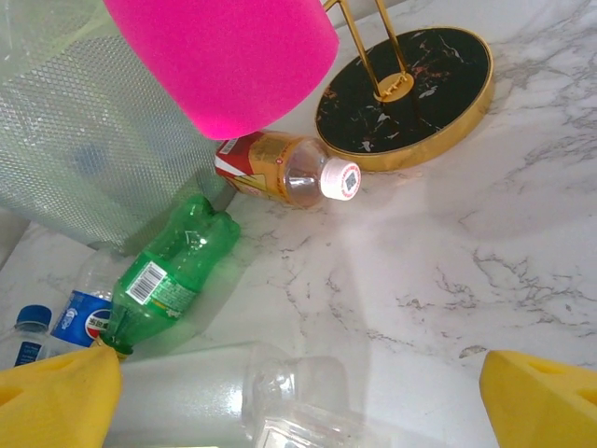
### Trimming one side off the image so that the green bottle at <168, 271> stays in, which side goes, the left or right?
right

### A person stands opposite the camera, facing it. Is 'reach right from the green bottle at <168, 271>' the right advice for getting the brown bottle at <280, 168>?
no

